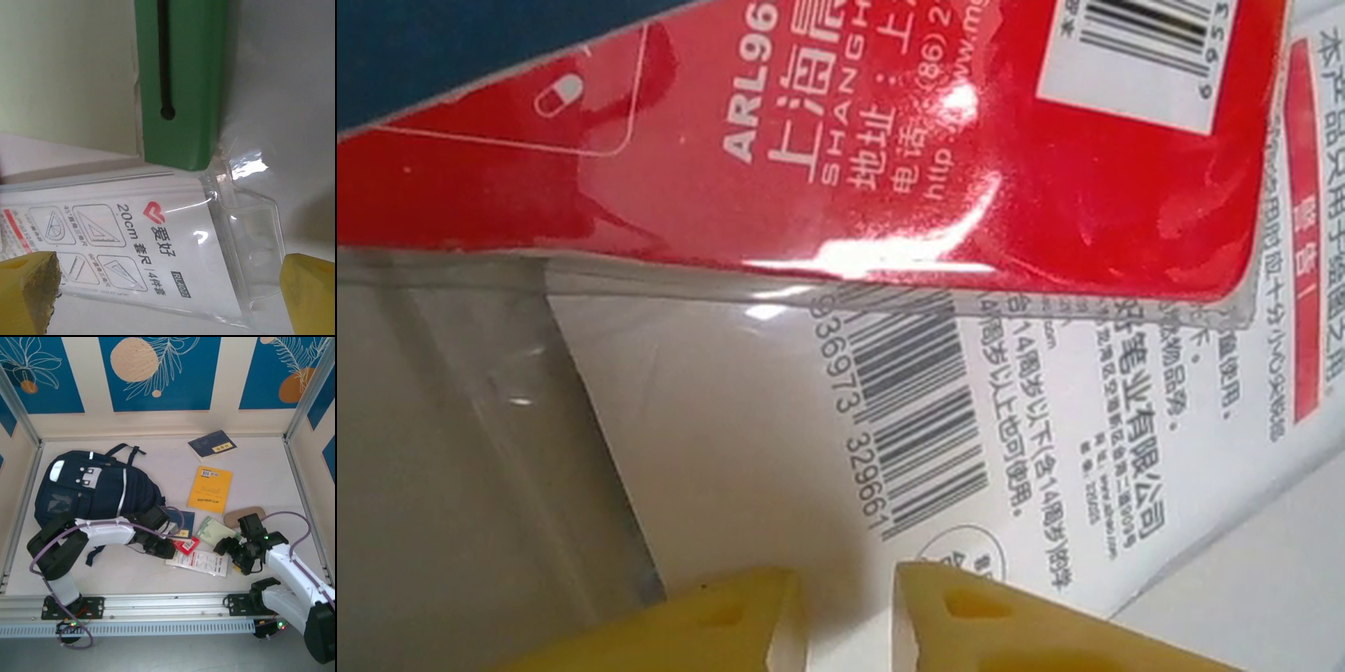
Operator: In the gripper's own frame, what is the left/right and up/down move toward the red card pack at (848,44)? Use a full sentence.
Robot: To line the gripper up with the red card pack at (848,44), it should move 0.0 inches to the right and 2.3 inches up.
